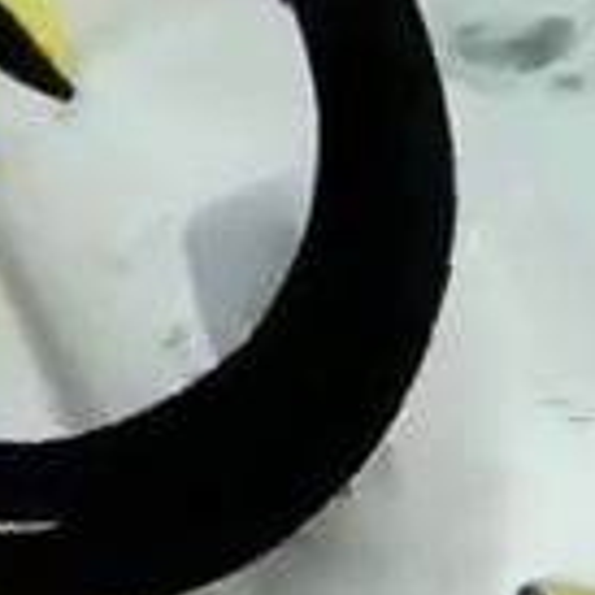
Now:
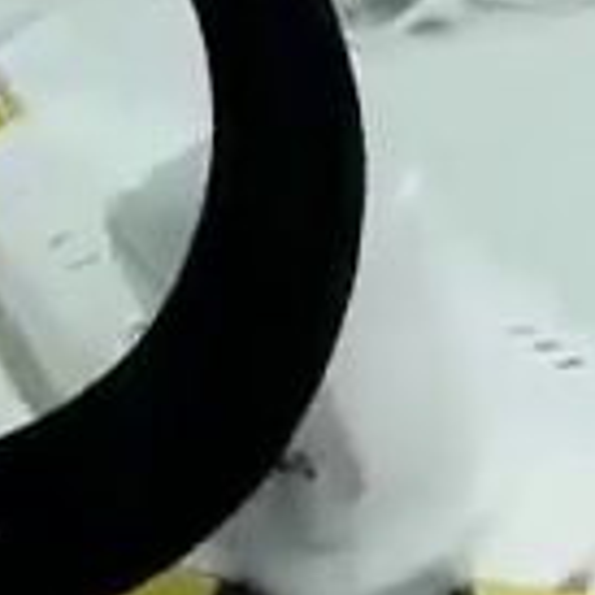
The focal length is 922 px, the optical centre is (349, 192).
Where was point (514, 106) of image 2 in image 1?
out of view
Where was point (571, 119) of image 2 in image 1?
out of view
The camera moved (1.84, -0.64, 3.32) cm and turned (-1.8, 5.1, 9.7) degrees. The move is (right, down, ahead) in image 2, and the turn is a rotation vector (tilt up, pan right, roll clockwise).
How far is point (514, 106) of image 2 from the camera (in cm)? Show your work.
Match in image 1: out of view, so can't triangulate
Depth ≈ 37.7 cm
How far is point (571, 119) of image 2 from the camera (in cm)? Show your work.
Match in image 1: out of view, so can't triangulate
Depth ≈ 36.4 cm
